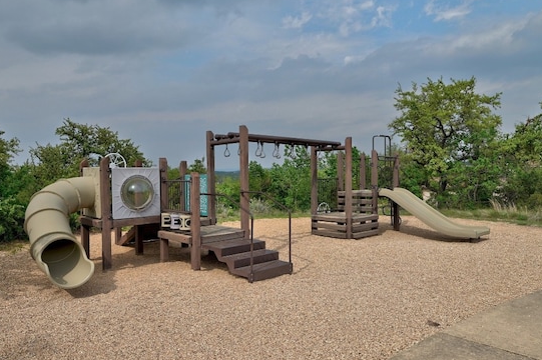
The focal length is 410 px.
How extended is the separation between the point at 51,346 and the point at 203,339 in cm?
139

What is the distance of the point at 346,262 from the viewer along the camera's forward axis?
7384 millimetres

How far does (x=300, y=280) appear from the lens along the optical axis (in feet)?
20.0

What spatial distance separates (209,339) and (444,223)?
24.2 feet

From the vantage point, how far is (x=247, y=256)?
6.49 m

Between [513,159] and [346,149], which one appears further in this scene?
[513,159]

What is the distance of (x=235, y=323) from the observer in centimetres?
435

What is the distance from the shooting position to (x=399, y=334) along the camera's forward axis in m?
4.08

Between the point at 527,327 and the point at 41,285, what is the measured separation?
6212 mm

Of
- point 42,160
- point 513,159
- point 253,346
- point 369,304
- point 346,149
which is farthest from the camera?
point 513,159

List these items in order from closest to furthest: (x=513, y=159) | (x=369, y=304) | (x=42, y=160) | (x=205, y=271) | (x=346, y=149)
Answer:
(x=369, y=304) < (x=205, y=271) < (x=346, y=149) < (x=42, y=160) < (x=513, y=159)

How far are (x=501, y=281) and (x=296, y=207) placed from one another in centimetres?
1139

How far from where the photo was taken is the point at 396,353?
3.66 m

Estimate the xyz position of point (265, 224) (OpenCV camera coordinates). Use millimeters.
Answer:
(-150, 1323, 12301)

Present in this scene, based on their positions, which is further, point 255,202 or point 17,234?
point 255,202

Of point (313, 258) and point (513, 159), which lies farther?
point (513, 159)

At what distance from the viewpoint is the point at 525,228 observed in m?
11.6

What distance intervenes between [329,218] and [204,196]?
11.0 feet

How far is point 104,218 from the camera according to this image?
21.8ft

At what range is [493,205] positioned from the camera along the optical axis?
1565 cm

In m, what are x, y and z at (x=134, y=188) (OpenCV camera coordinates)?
(-2.30, 0.14, 6.96)

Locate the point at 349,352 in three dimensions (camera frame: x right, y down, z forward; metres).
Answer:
(0.68, 1.51, 3.65)

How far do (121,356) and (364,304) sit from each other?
2.78m
